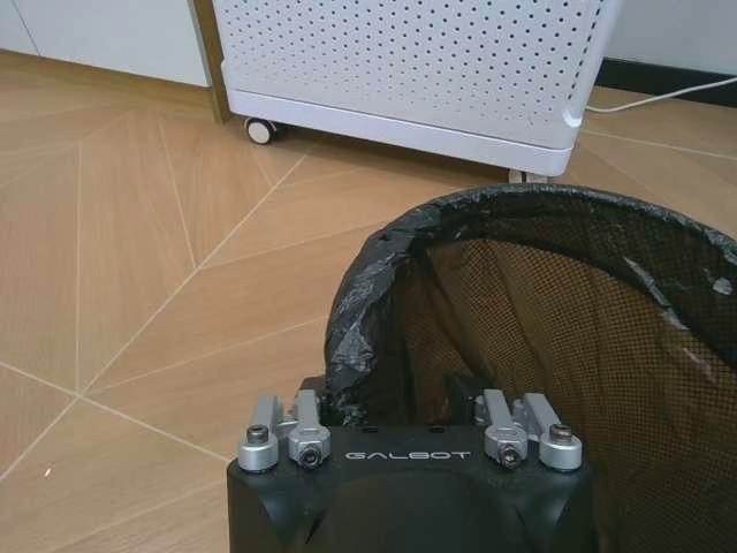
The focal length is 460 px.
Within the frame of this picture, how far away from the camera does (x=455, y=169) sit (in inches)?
30.23

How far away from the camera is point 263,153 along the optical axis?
800 millimetres

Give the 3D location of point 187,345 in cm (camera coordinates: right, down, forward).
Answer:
(-20.8, 7.0, 51.5)

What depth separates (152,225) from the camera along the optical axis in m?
0.660

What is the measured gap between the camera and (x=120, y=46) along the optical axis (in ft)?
2.669

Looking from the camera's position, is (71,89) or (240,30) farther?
(71,89)

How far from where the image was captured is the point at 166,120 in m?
0.878

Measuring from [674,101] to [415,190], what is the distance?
67.2 centimetres

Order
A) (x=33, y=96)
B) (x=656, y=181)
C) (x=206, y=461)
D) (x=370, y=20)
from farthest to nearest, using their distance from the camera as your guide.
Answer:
(x=33, y=96) > (x=656, y=181) > (x=370, y=20) > (x=206, y=461)

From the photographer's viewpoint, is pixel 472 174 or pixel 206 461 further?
pixel 472 174

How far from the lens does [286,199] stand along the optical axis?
70.8cm

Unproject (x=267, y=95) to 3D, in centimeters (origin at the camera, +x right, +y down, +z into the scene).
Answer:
(-16.6, -30.7, 73.6)

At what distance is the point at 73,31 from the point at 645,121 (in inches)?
43.85

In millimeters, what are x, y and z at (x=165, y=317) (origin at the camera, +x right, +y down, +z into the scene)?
(-245, 41, 542)

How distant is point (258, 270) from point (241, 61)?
0.359 meters

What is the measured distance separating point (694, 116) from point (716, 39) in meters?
0.147

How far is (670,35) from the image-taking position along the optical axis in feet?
3.006

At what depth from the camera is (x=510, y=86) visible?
1.935 feet

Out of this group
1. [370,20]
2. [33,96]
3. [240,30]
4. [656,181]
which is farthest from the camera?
[33,96]

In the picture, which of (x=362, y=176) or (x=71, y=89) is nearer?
(x=362, y=176)

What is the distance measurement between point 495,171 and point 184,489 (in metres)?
0.640

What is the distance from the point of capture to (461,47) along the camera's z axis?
0.579 metres

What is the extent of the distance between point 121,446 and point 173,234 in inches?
12.39
